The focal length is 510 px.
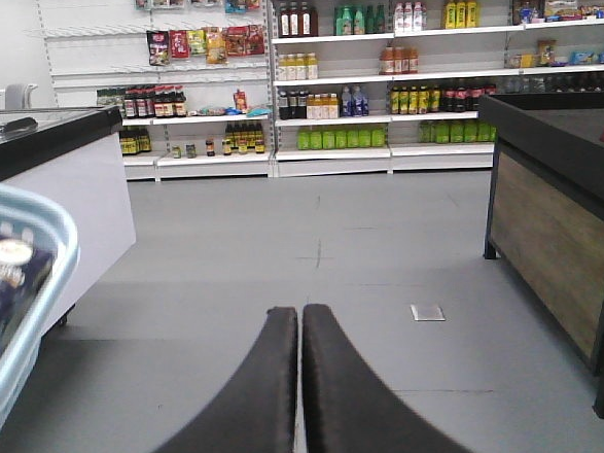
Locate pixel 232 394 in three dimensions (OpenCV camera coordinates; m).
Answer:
(-0.011, 0.026, 0.080)

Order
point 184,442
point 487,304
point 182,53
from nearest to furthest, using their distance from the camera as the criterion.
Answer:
point 184,442 < point 487,304 < point 182,53

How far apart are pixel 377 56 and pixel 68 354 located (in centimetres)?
317.6

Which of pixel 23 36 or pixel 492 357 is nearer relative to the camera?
pixel 492 357

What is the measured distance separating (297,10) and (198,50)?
0.895m

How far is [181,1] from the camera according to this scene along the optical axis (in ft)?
12.936

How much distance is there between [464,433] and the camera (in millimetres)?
1409

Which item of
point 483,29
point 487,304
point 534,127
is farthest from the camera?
point 483,29

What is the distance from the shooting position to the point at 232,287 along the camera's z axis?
2.266 metres

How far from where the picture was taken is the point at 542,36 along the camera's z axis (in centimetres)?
390.8

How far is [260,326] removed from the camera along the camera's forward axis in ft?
6.420

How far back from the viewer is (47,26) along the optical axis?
13.303 ft

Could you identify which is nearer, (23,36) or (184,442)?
(184,442)

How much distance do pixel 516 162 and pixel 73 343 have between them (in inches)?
71.48

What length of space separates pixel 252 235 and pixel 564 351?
164.8 centimetres

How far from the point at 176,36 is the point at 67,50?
36.46 inches

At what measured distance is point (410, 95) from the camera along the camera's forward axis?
387.5 cm

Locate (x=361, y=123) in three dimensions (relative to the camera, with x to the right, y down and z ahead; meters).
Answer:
(0.456, -0.798, 3.921)

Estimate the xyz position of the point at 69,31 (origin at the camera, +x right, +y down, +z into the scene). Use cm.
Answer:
(-186.0, -156.2, 404.8)

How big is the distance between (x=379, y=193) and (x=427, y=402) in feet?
6.953

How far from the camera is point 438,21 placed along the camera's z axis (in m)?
3.884

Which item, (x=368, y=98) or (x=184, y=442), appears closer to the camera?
(x=184, y=442)

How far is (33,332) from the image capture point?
32.0 centimetres
